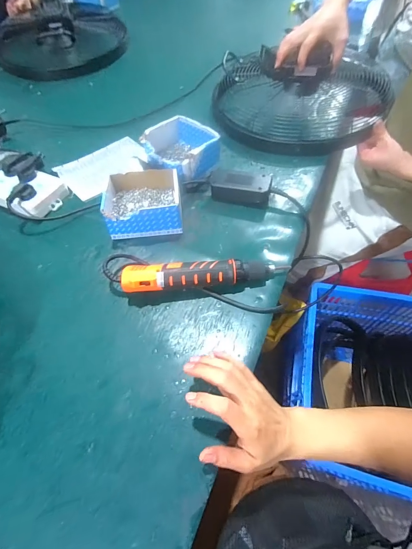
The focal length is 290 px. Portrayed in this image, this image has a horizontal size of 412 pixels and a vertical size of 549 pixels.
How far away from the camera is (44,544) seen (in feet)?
1.041

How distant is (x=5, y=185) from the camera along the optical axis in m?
0.607

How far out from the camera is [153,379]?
1.328 feet

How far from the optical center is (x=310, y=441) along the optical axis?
0.366 meters

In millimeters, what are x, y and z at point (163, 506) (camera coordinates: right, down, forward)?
(-48, 262, 326)

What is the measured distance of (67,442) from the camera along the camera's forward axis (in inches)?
14.64

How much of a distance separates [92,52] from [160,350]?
3.608 ft

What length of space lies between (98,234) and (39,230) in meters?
0.127

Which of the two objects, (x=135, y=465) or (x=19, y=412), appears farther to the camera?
(x=19, y=412)

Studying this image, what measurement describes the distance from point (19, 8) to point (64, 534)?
153.2 centimetres

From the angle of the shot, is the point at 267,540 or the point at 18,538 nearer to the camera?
the point at 18,538

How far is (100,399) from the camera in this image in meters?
0.395

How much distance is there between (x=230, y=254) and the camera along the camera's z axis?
1.675ft

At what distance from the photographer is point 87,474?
34.9 cm

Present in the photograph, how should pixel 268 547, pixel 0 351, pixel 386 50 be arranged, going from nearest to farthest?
pixel 268 547 → pixel 0 351 → pixel 386 50

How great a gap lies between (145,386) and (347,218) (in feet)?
2.301

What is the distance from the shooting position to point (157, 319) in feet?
1.494

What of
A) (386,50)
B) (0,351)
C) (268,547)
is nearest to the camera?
(268,547)

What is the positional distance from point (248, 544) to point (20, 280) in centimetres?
54.5

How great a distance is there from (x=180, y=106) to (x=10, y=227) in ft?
1.801

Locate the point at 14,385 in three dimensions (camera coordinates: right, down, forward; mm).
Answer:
(-277, 160, 417)

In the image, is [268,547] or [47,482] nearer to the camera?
[47,482]

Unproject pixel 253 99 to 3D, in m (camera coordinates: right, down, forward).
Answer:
(0.117, -0.437, 0.717)
